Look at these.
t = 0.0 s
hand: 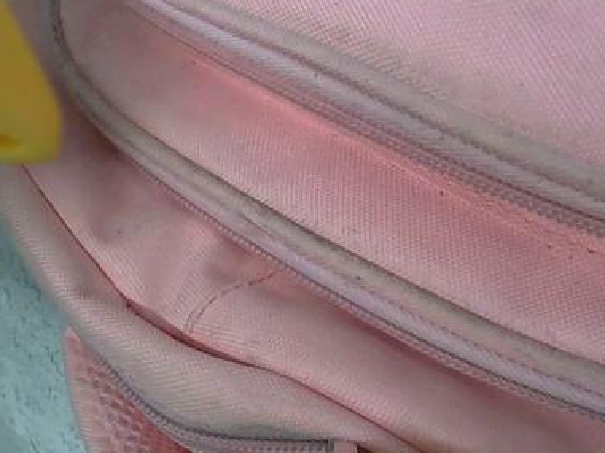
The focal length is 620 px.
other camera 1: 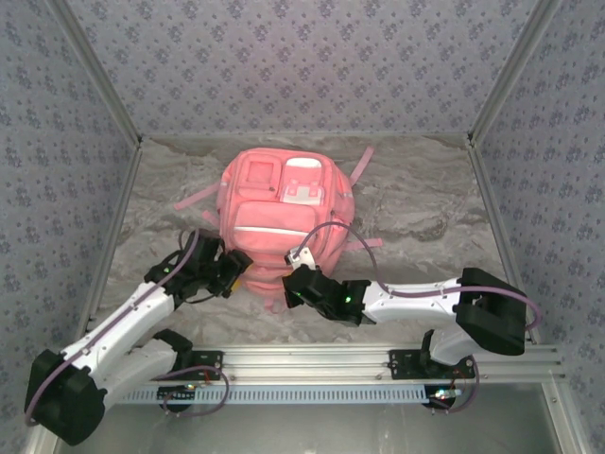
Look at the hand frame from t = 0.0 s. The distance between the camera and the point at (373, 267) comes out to 113 mm.
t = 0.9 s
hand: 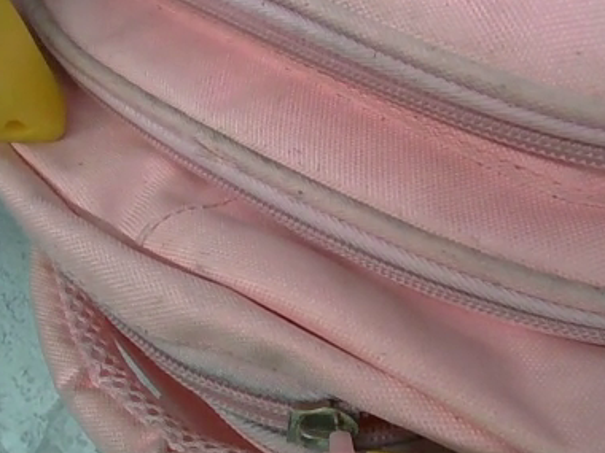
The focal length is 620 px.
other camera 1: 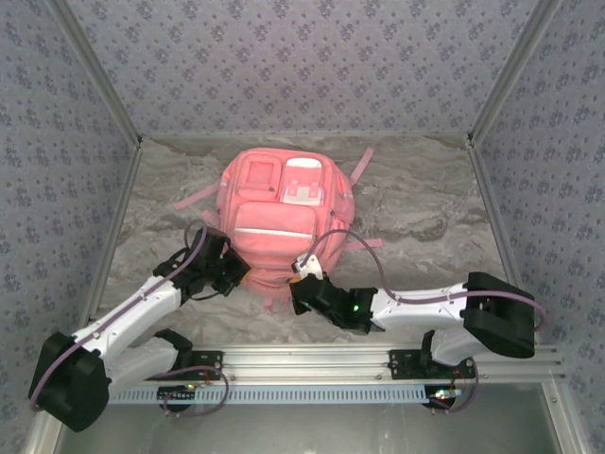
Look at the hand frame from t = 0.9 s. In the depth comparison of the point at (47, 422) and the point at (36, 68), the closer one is the point at (36, 68).
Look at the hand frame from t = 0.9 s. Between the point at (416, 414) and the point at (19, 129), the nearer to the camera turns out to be the point at (416, 414).
